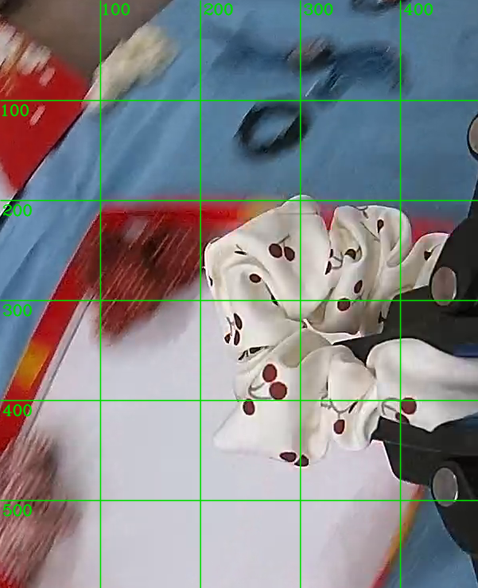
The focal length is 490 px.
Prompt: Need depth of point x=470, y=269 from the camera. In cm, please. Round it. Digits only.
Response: 7

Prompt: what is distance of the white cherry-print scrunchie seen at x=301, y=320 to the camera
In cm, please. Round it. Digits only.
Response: 11

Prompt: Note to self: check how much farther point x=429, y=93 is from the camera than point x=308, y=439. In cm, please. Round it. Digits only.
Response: 19

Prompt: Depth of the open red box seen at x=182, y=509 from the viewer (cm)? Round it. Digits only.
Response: 22

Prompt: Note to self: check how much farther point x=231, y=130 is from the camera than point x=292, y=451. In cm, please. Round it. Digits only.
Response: 27

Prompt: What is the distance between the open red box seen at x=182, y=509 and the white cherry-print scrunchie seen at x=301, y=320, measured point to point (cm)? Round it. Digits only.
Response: 16

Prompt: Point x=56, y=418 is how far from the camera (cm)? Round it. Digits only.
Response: 30

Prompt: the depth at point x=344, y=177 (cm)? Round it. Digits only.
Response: 29

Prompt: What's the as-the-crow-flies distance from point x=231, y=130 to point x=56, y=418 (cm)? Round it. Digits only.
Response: 25

